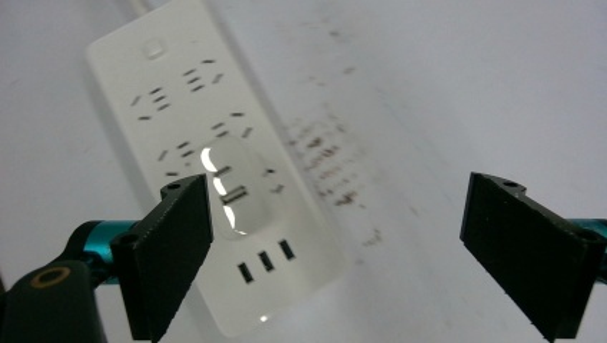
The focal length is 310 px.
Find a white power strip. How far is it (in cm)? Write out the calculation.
Pixel: (191, 112)
Endpoints: (139, 18), (289, 303)
Size in the image = sqrt((289 - 139)**2 + (303 - 18)**2) = 322 px
Physical size ~ 21.0 cm
Depth = focal length * physical size / size in the image = 310 * 21.0 / 322 = 20.2 cm
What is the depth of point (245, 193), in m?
0.191
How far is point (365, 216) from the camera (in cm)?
21.5
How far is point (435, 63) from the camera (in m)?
0.230
